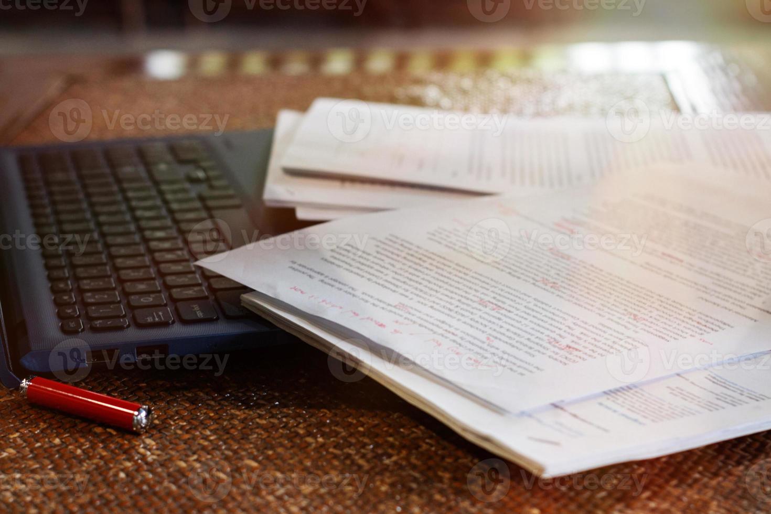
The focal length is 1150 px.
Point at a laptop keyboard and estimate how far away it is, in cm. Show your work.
Pixel: (132, 234)
Opposite edges: (19, 163), (246, 311)
Apparent span = sqrt((246 - 19)^2 + (311 - 163)^2) = 271 px
Real span: about 21.1 cm
Distance from the camera = focal length * real span / apparent span = 1150 * 21.1 / 271 = 89.5 cm
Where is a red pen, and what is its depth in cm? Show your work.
Pixel: (86, 405)
Opposite edges: (20, 386), (151, 421)
Apparent span = sqrt((151 - 20)^2 + (421 - 386)^2) = 136 px
Real span: about 8.7 cm
Distance from the camera = focal length * real span / apparent span = 1150 * 8.7 / 136 = 73.6 cm
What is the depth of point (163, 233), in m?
0.901
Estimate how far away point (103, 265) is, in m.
0.852
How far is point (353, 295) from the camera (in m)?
0.794
